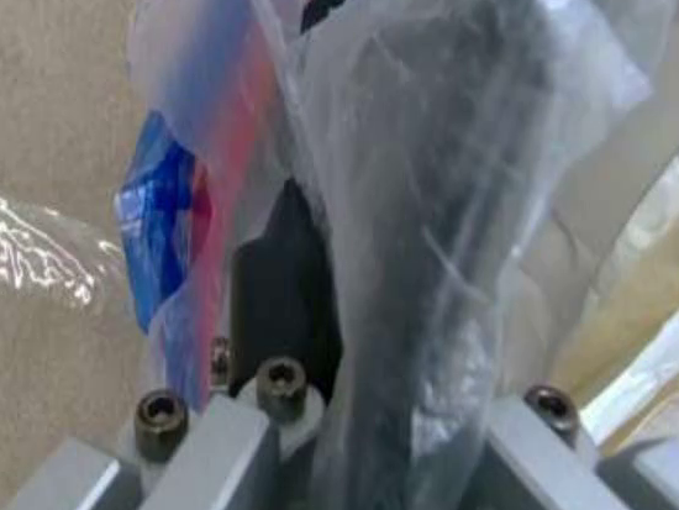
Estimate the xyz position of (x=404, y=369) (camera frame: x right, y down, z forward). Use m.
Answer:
(0.009, 0.012, 0.086)

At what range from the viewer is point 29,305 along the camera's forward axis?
368 mm

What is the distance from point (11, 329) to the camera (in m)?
0.363

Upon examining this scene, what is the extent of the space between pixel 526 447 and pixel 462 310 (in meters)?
0.016

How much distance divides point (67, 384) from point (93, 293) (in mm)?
47

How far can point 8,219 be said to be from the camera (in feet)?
1.207

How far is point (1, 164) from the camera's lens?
14.55 inches

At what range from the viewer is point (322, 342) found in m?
0.108

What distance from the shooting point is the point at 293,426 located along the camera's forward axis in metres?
0.095

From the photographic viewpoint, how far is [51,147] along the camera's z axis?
0.382 m

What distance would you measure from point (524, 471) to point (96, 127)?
37.6 cm

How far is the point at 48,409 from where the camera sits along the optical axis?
36.8cm

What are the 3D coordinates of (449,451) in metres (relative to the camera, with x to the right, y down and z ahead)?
(0.015, 0.020, 0.087)

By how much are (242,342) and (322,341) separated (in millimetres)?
15

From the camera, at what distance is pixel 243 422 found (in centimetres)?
8.6

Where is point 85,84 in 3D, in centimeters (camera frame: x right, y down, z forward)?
(-17.6, -8.8, 39.4)
